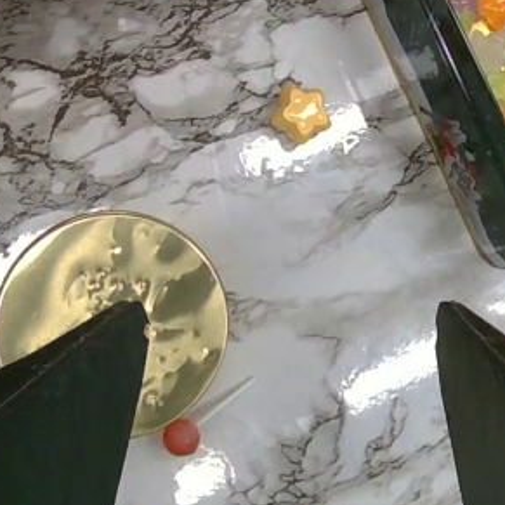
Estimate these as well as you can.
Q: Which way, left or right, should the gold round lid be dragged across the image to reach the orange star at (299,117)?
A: Right.
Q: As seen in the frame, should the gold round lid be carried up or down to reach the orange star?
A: Up.
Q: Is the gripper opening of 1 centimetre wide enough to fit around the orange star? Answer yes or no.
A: No.
